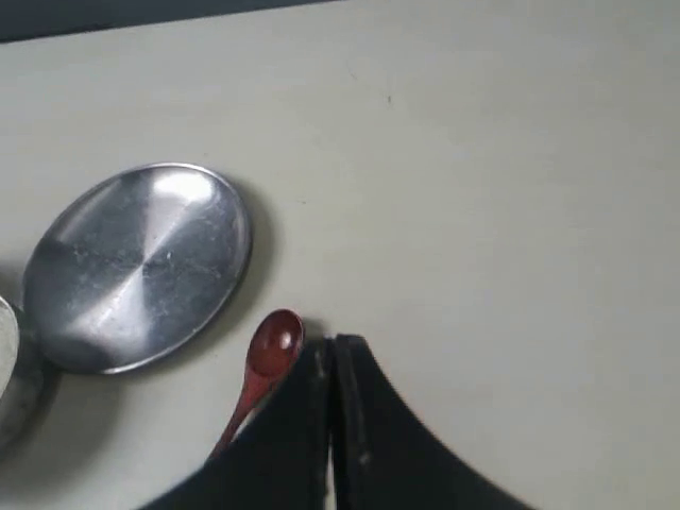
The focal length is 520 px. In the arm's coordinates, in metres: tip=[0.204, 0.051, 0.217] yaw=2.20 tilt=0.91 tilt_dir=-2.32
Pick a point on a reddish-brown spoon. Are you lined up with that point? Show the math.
Reddish-brown spoon: at (279, 335)
Spot straight below the gripper: (418, 478)
Gap right in the image ≈ -0.089 m
Gap up in the image ≈ 0.091 m
Image right, in the arm's axes = (cos(yaw), sin(yaw)) = (cos(2.20), sin(2.20)) = (-0.589, 0.808)
Image up, in the arm's axes = (-sin(yaw), cos(yaw)) = (-0.808, -0.589)
Move = gap right × image right + gap up × image up = -0.089 × (-0.589, 0.808) + 0.091 × (-0.808, -0.589) = (-0.021, -0.126) m
New position = tip + move = (0.204, 0.051) + (-0.021, -0.126) = (0.183, -0.075) m
Length of the move = √((-0.021)² + (-0.126)²) = 0.128 m
Lined up (within 0.02 m)? 0.128 ≥ 0.02, so no
